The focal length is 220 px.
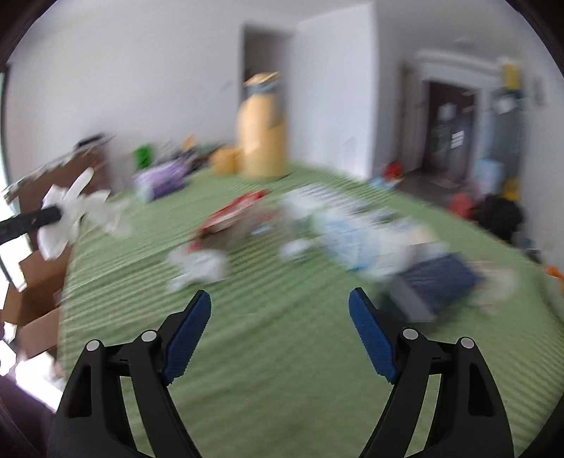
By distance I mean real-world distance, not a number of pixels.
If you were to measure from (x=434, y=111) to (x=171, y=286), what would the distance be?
491.8 cm

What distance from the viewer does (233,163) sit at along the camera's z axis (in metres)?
0.68

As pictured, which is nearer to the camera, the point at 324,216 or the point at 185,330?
the point at 185,330

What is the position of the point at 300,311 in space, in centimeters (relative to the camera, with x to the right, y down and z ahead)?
(2.1, 8.5, 22.4)

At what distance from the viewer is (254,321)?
21.3cm

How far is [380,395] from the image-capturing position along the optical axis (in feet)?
0.44

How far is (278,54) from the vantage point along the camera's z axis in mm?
2829

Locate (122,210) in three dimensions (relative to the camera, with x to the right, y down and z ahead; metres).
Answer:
(-0.424, -0.060, 0.465)

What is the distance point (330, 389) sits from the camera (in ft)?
0.48

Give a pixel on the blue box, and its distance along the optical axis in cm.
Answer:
(437,281), 17.0 cm

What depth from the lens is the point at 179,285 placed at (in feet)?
0.83

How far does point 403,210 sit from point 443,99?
4495 millimetres

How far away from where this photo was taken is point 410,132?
3.18m

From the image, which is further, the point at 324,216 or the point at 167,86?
the point at 167,86

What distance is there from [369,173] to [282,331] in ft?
9.46

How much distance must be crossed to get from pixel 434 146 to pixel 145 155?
4.92m

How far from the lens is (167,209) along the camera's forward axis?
0.46m

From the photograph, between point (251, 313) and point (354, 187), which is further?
point (354, 187)
